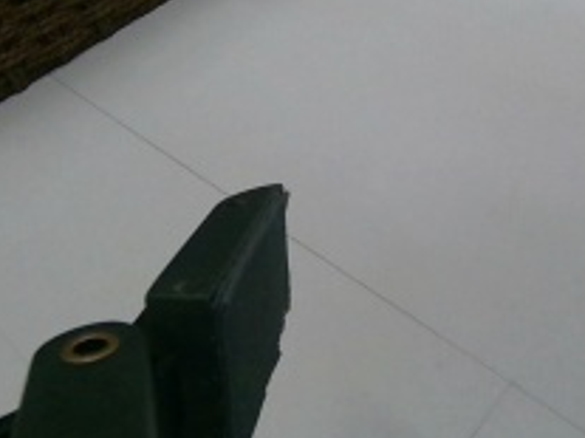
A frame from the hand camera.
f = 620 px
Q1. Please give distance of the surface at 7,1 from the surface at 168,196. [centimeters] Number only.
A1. 14.5

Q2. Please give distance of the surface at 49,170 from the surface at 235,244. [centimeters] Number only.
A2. 23.6

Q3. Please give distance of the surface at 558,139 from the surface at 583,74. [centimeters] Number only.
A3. 4.4

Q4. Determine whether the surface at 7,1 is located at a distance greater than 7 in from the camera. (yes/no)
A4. Yes

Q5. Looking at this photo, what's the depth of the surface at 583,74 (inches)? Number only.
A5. 10.0

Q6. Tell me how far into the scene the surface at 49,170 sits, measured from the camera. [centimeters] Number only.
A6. 29.8

